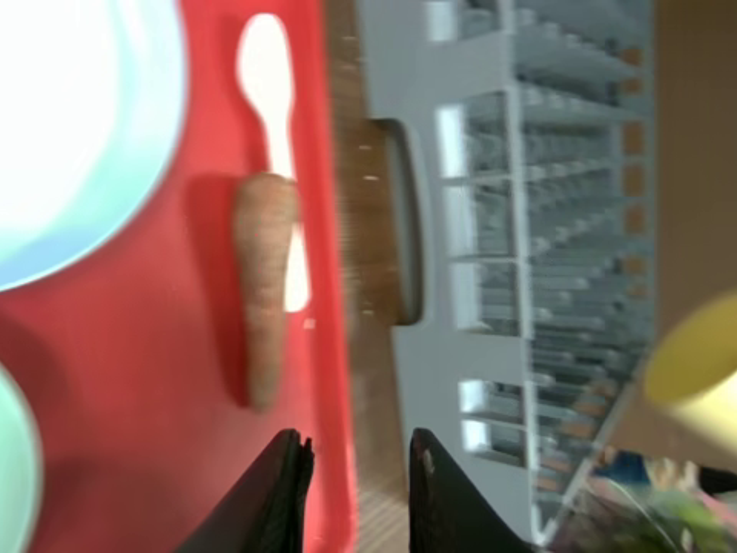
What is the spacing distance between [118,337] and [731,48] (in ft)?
2.925

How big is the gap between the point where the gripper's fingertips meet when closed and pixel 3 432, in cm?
12.8

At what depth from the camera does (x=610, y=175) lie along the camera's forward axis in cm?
70.0

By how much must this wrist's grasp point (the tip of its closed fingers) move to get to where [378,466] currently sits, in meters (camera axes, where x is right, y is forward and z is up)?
(0.010, 0.276, -0.108)

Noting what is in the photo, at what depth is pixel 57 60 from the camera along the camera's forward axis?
0.633 ft

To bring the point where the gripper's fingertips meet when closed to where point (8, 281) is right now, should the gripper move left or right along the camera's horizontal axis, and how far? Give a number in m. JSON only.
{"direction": "left", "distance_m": 0.122}

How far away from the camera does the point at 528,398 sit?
0.333 meters

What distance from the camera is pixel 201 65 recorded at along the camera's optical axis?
245mm

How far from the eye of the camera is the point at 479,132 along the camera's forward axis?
12.41 inches

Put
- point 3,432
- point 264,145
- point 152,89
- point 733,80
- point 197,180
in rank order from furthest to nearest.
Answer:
point 733,80 → point 264,145 → point 197,180 → point 152,89 → point 3,432

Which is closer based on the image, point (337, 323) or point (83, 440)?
point (83, 440)

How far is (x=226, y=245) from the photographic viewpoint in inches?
10.15

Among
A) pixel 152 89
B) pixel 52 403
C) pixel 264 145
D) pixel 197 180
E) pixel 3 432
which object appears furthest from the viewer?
pixel 264 145

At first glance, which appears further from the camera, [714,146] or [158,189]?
[714,146]

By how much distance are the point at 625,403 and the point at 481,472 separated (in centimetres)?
28.0

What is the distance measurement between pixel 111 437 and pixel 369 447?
0.194m

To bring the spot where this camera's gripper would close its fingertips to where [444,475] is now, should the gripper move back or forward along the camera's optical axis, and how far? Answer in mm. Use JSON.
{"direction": "back", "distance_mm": 22}

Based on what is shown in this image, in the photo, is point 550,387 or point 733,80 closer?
point 550,387

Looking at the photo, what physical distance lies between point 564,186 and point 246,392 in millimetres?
497

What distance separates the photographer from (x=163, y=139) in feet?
0.717

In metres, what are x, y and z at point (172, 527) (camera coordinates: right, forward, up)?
(-0.094, 0.236, -0.121)

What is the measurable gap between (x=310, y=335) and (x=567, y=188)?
452 mm

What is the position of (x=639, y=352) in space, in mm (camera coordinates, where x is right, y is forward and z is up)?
(368, 678, -103)

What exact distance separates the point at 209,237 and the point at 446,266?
0.166 m

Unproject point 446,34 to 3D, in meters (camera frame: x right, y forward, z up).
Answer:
(0.048, 0.307, 0.149)

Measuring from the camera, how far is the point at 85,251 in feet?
0.616

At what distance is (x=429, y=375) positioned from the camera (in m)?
0.372
